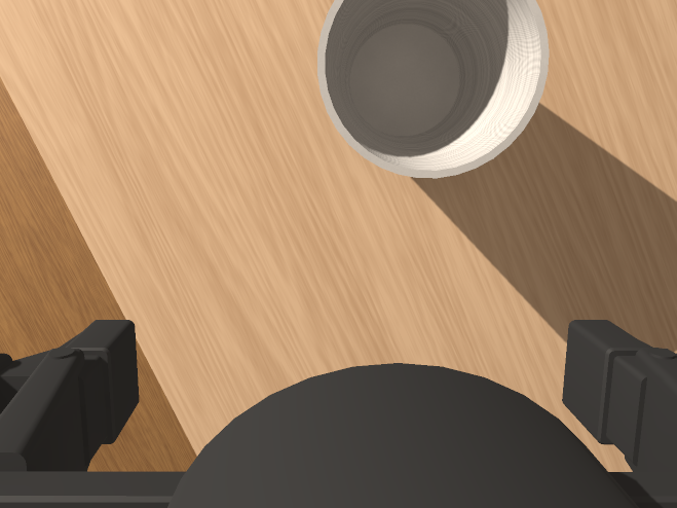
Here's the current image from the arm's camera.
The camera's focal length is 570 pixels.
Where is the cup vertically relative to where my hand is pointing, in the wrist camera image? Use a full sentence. Seen from the wrist camera, the cup sits off the gripper axis vertically, at 8.6 cm up.
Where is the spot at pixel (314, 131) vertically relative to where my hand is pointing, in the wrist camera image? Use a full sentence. Seen from the wrist camera, the spot at pixel (314, 131) sits off the gripper axis vertically, at 5.1 cm up.
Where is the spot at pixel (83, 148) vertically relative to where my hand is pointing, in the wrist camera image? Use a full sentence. Seen from the wrist camera, the spot at pixel (83, 148) sits off the gripper axis vertically, at 4.2 cm up.
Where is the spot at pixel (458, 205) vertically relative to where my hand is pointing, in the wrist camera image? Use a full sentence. Seen from the wrist camera, the spot at pixel (458, 205) sits off the gripper axis vertically, at 1.3 cm up.
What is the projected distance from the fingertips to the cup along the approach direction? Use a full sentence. The approach-axis offset between the TCP and the cup is 17.2 cm.
